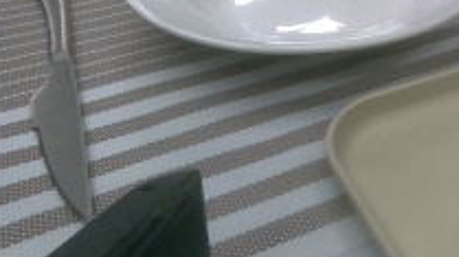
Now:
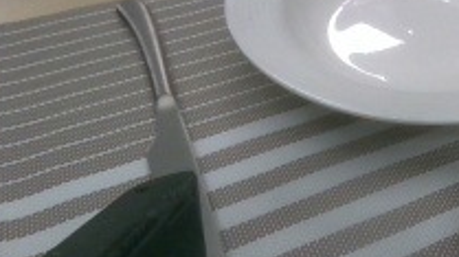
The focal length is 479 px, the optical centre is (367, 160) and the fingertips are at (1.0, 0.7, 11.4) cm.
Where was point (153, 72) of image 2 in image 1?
[53, 33]
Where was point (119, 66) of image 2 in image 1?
[22, 32]
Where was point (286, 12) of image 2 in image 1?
out of view
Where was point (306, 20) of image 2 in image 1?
out of view
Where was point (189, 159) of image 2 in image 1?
[74, 104]
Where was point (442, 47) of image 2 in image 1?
[330, 5]
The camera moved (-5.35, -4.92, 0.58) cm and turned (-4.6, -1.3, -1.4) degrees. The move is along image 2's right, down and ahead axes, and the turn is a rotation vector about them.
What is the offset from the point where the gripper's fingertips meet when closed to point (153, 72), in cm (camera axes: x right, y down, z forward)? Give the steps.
Match in image 1: (53, 33)
Lens distortion: small
With the camera's turn undone = (53, 33) rotated by (4.6, 1.3, 1.4) degrees = (64, -15)
Shift in x = 64 - 153 = -89 px
Pixels from centre = 64 - 367 = -303 px
Depth = (focal length * move right - pixels from centre * move ahead) / shift = (479 * (-5.35) - (-303) * 0.58) / (-89) = (-2562.65 - (-175.74)) / (-89) = -2386.91 / (-89) = 26.8 cm
Right of the camera = (x - centre x) * depth / focal length = (153 - 367) * 26.8 / 479 = -12.0 cm
Down from the camera = (y - centre y) * depth / focal length = (72 - 160) * 26.8 / 479 = -4.9 cm
From the fingertips = (right, down, depth) - fingertips = (-12.0, -4.9, 26.8) - (1.0, 0.7, 11.4) = (-13.0, -5.6, 15.4) cm
Would the fingertips close on that exact spot? no
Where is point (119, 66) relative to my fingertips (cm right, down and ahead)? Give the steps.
Match in image 1: (22, 32)
Lens distortion: small
With the camera's turn undone = (22, 32) rotated by (4.6, 1.3, 1.4) degrees = (33, -16)
Shift in x = 33 - 119 = -86 px
Pixels from centre = 33 - 367 = -334 px
Depth = (focal length * move right - pixels from centre * move ahead) / shift = (479 * (-5.35) - (-334) * 0.58) / (-86) = (-2562.65 - (-193.72)) / (-86) = -2368.93 / (-86) = 27.5 cm
Right of the camera = (x - centre x) * depth / focal length = (119 - 367) * 27.5 / 479 = -14.2 cm
Down from the camera = (y - centre y) * depth / focal length = (66 - 160) * 27.5 / 479 = -5.4 cm
From the fingertips = (right, down, depth) - fingertips = (-14.2, -5.4, 27.5) - (1.0, 0.7, 11.4) = (-15.2, -6.1, 16.1) cm
Would the fingertips close on that exact spot? no
